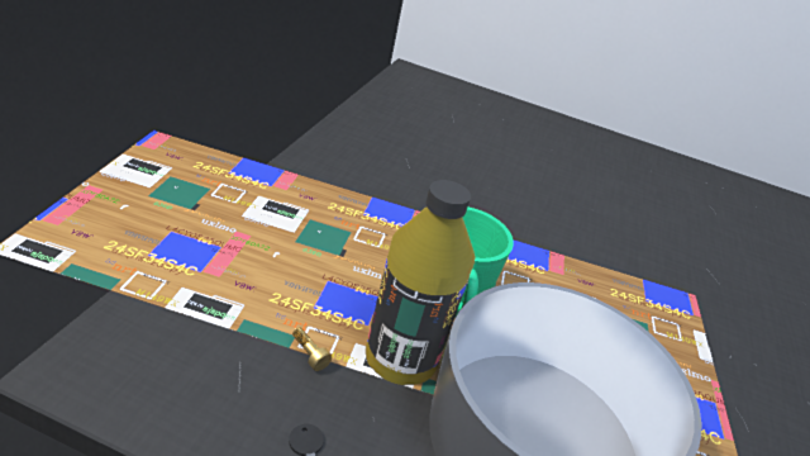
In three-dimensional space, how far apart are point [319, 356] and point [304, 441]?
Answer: About 6.9 cm
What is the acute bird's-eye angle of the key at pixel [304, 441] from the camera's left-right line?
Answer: About 52°
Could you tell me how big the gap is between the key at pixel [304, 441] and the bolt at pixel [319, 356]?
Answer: About 4.9 cm
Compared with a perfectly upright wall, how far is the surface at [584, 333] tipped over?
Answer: About 3°
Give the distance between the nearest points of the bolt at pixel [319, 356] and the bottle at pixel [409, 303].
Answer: About 3.2 cm
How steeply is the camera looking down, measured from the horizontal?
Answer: About 36°
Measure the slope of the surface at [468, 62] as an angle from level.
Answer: About 90°
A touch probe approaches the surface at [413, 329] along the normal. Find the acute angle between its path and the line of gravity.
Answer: About 90°
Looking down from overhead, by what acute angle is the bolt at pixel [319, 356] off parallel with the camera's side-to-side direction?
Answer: About 49°
